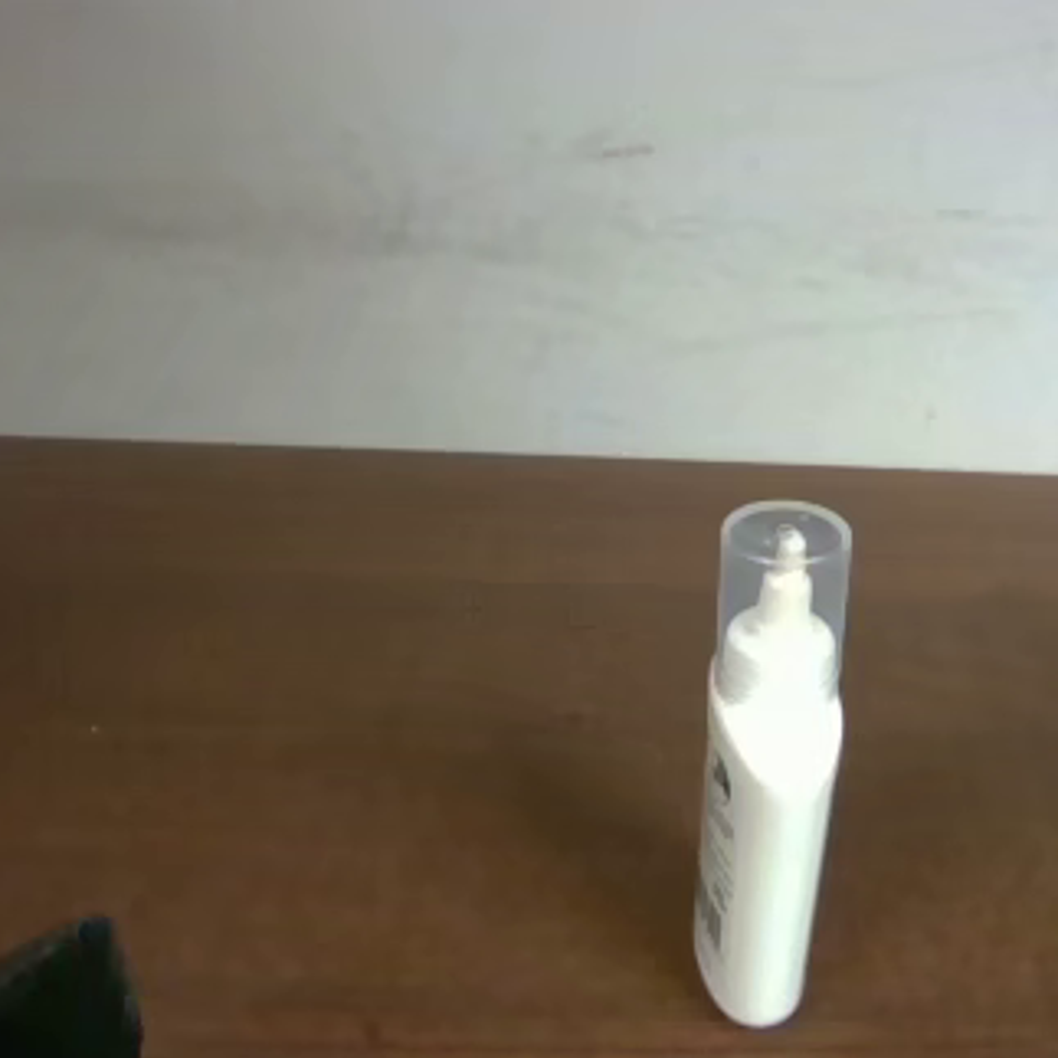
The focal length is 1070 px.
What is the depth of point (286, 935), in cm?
31.2
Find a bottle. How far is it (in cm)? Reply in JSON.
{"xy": [774, 715], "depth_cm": 24.5}
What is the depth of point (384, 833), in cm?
35.0
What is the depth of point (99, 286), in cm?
58.0
